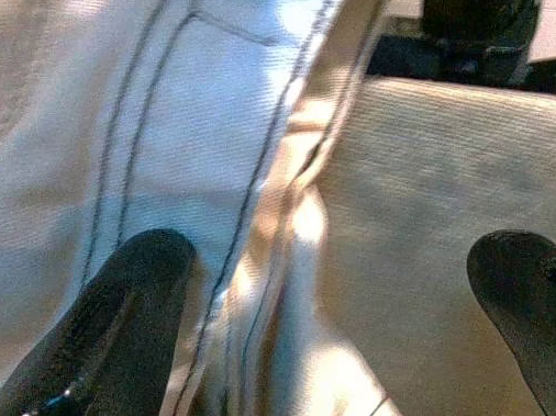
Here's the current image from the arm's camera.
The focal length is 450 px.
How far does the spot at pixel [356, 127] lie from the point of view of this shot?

144 millimetres.

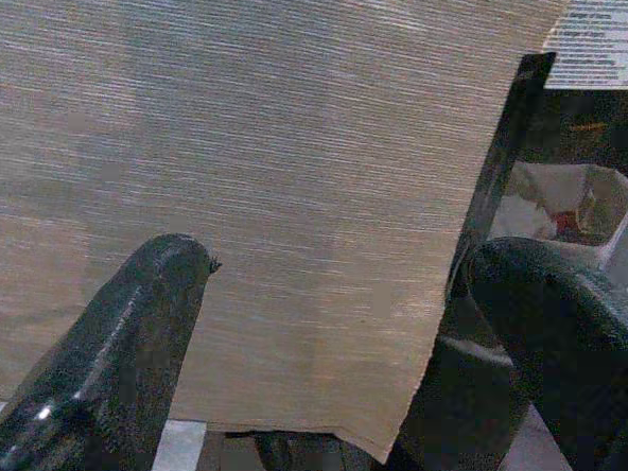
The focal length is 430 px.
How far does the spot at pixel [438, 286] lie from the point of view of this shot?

244 millimetres.

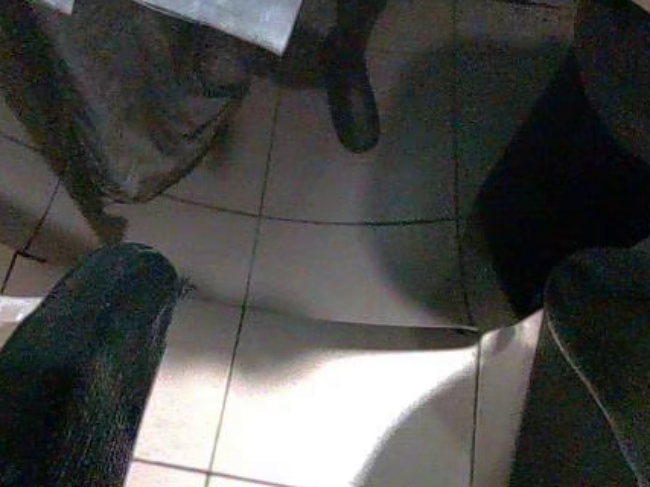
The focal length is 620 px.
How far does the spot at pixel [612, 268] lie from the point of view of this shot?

91 millimetres.

